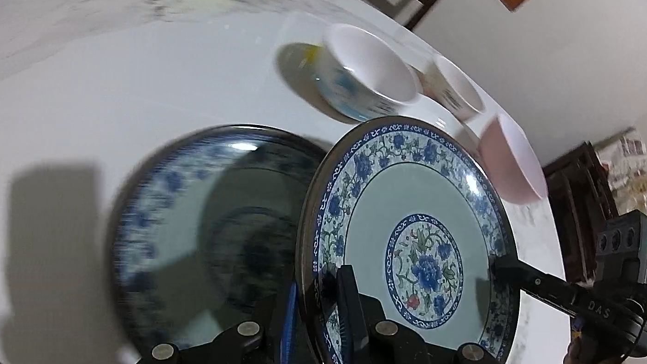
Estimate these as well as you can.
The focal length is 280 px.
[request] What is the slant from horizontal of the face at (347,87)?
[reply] 82°
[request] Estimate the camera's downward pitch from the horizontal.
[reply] 49°
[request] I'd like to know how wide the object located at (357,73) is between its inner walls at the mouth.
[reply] 11 cm
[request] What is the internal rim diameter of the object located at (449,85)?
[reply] 11 cm
